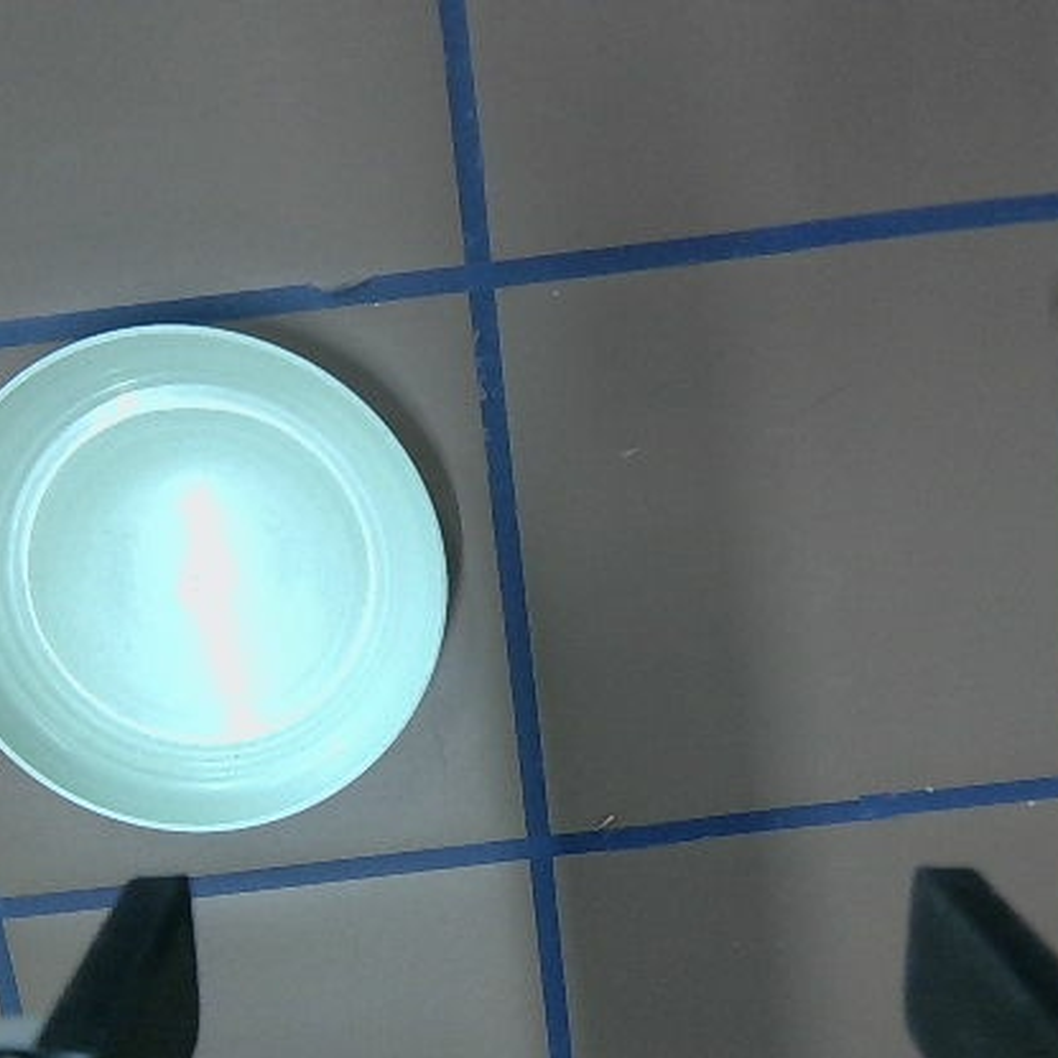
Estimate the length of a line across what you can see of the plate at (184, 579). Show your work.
True size ≈ 19.6 cm
Opposite edges: (184, 327), (184, 829)
Size in the image = 829 − 327 = 502 px
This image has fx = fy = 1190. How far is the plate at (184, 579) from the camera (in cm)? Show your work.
Distance = focal length × true size / size in the image = 1190 × 19.6 / 502 = 46.5 cm
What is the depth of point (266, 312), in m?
0.453
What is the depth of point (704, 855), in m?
0.510
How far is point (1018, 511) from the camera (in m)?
0.475
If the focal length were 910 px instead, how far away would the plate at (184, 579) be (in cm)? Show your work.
Distance = focal length × true size / size in the image = 910 × 19.6 / 502 = 35.5 cm
